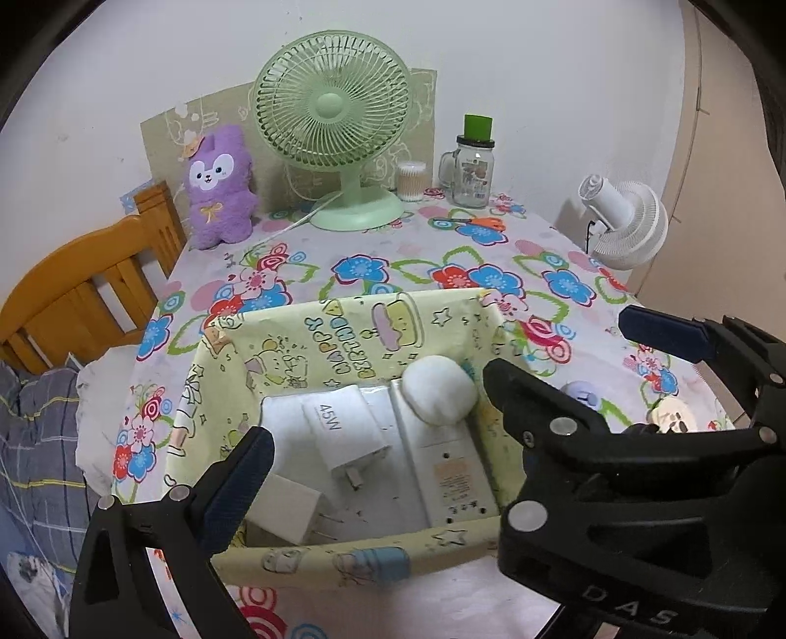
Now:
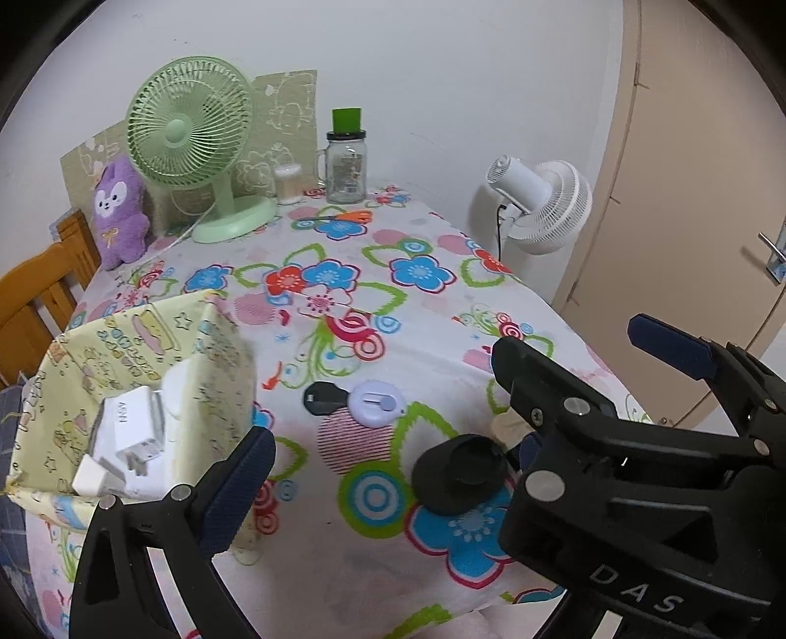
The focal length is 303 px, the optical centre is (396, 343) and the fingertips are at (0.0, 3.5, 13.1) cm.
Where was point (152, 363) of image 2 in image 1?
[373, 359]
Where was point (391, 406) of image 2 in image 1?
[594, 402]
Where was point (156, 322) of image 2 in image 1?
[407, 315]
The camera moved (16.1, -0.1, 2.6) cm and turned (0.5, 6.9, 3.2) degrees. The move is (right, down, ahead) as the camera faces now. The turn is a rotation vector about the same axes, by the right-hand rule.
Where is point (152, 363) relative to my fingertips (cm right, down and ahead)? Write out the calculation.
Same point in image 1: (373, 359)
Lens distortion: too large to triangulate
Estimated depth ≈ 19.1 cm
Right of the camera ≈ -20.4 cm
Down from the camera ≈ 1.7 cm
From the fingertips = (right, down, depth) − fingertips = (-20.4, 1.7, 19.1) − (0.0, 3.5, 13.1) = (-20.4, -1.8, 6.0) cm
Between the fingers? no
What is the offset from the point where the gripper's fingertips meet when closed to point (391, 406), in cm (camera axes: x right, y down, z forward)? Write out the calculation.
Same point in image 1: (594, 402)
Lens distortion: too large to triangulate
Estimated depth ≈ 22.5 cm
Right of the camera = (x − centre x) × depth / focal length = (391 − 396) × 22.5 / 303 = -0.4 cm
Down from the camera = (y − centre y) × depth / focal length = (406 − 343) × 22.5 / 303 = 4.7 cm
From the fingertips = (right, down, depth) − fingertips = (-0.4, 4.7, 22.5) − (0.0, 3.5, 13.1) = (-0.4, 1.2, 9.4) cm
Between the fingers? no
